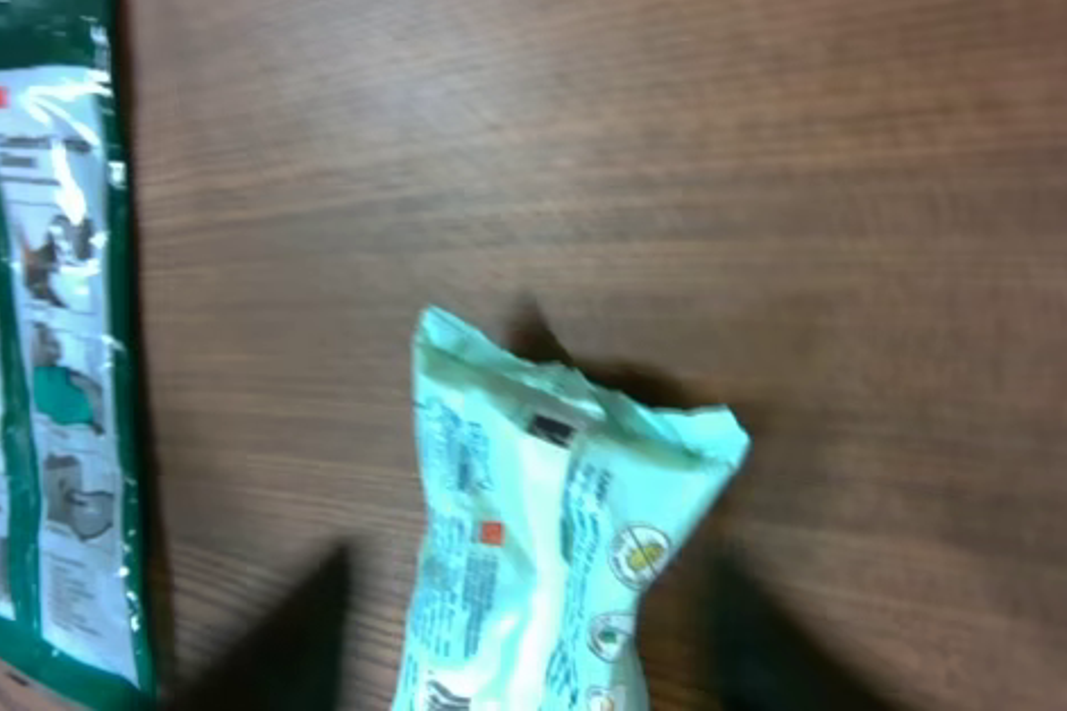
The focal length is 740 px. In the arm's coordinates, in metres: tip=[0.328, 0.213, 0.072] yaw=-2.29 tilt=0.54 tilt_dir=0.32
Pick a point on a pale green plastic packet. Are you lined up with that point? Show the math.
Pale green plastic packet: at (574, 476)
Where the gripper would land: (676, 427)
Offset right in the image ≈ -0.015 m
Offset up in the image ≈ -0.008 m
Image right, in the arm's axes = (cos(yaw), sin(yaw)) = (cos(-2.29), sin(-2.29)) = (-0.659, -0.752)
Image up, in the arm's axes = (-sin(yaw), cos(yaw)) = (0.752, -0.659)
Move = offset right × image right + offset up × image up = -0.015 × (-0.659, -0.752) + (-0.008) × (0.752, -0.659) = (0.004, 0.017) m
Target = tip + move = (0.328, 0.213) + (0.004, 0.017) = (0.332, 0.230) m
Length of the move = √(0.004² + 0.017²) = 0.017 m
Lined up (within 0.02 m)? 0.017 < 0.02, so yes
